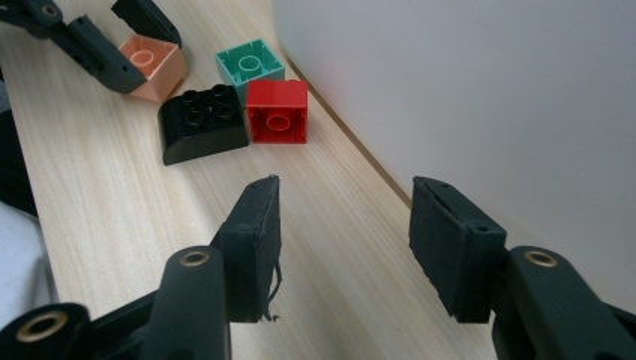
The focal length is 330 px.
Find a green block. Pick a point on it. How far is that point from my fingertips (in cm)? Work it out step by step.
Where the fingertips would meet: pixel (343, 198), depth ≈ 11.2 cm
Green block: pixel (248, 63), depth ≈ 20.1 cm
Forward = object depth − fingertip depth = 20.1 − 11.2 = 8.9 cm
Right of the fingertips ≈ -5.1 cm
Down from the fingertips ≈ -7.8 cm
Total distance = √(forward² + right² + down²) = √(8.9² + (-5.1)² + (-7.8)²) = 12.9 cm
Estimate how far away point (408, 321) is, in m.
0.146
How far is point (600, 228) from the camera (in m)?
0.093
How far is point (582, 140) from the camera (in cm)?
8.5
